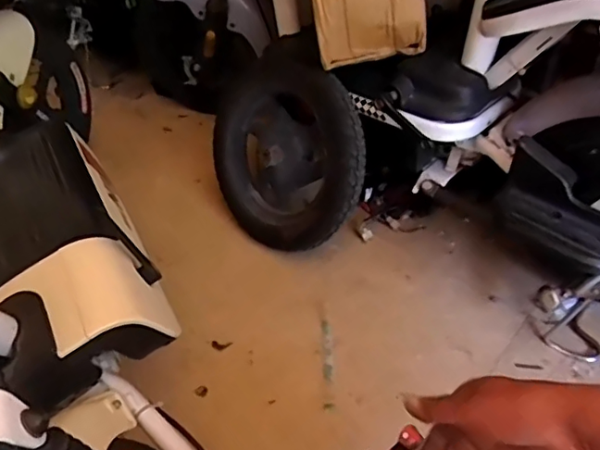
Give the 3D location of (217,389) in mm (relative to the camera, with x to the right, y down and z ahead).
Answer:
(-135, 267, 870)

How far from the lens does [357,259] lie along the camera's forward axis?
3.498 feet

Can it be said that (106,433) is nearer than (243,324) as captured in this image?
Yes

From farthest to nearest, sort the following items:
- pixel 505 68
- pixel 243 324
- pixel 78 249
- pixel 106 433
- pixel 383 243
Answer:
pixel 383 243 > pixel 243 324 > pixel 505 68 > pixel 78 249 > pixel 106 433

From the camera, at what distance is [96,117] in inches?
58.54

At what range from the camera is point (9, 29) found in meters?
1.05

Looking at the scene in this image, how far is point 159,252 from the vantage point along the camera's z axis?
112.8cm

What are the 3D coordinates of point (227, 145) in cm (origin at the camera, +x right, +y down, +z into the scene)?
(-14.7, -16.0, 108.5)

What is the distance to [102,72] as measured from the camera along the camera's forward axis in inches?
63.93

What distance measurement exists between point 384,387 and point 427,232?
37.4 centimetres

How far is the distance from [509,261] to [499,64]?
1.374 ft

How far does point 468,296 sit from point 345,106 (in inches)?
16.62

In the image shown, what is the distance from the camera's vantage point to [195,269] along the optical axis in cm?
106.8

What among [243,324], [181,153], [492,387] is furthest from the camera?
[181,153]

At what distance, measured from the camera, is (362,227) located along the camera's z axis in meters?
1.09

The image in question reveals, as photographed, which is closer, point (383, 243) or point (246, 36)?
point (383, 243)

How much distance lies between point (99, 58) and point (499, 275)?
4.191ft

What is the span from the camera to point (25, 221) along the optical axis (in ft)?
2.46

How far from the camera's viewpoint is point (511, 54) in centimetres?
81.1

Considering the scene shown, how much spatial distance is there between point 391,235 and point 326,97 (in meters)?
0.35

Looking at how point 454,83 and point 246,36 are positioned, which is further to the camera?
point 246,36

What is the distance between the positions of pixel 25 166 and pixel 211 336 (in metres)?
0.41

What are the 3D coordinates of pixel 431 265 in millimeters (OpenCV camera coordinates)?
(257, 79, 1051)
